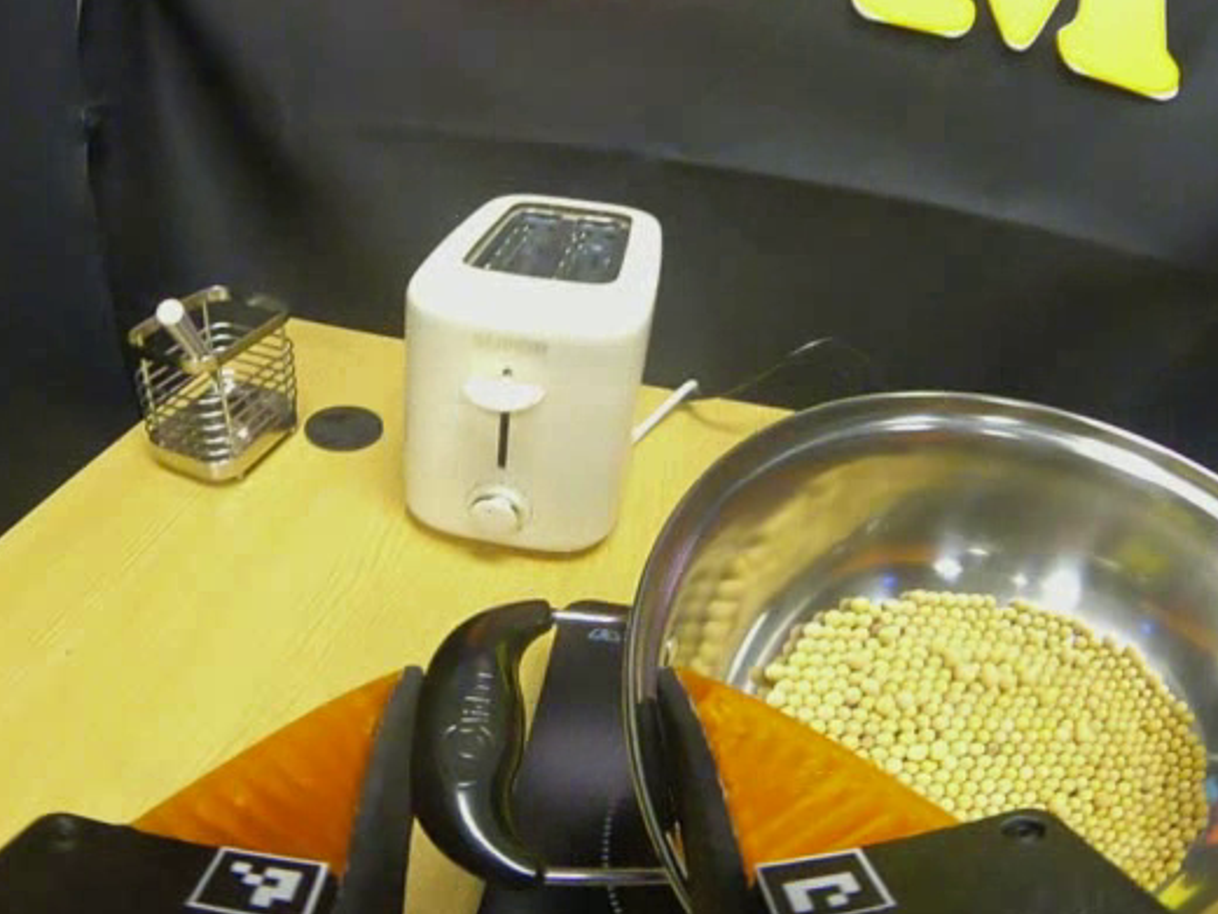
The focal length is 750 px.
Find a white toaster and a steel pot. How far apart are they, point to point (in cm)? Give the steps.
White toaster: at (529, 370), depth: about 35.3 cm
Steel pot: at (1062, 510), depth: about 24.2 cm
Difference in the image plane: about 22.2 cm
Depth difference = 35.3 - 24.2 = 11.1 cm
Total distance = sqrt(difference in the image plane^2 + depth difference^2) = sqrt(22.2^2 + 11.1^2) = 24.8 cm
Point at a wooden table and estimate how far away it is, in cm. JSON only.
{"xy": [82, 655], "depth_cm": 27.3}
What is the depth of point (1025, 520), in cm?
24.6
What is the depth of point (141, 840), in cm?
6.4
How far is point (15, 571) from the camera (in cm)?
30.4
